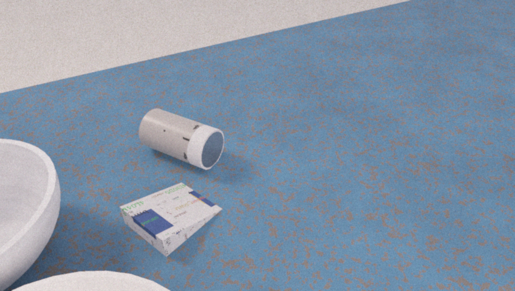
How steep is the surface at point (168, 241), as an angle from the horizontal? ~90 degrees
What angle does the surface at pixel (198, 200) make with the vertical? ~72 degrees
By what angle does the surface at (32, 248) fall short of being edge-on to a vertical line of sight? ~14 degrees
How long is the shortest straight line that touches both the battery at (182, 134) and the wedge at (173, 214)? ~1.6 cm
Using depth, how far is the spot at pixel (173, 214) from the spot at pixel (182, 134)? ~6.5 cm
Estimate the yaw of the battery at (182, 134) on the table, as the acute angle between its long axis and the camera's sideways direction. ~29 degrees
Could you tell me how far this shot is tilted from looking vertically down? ~52 degrees
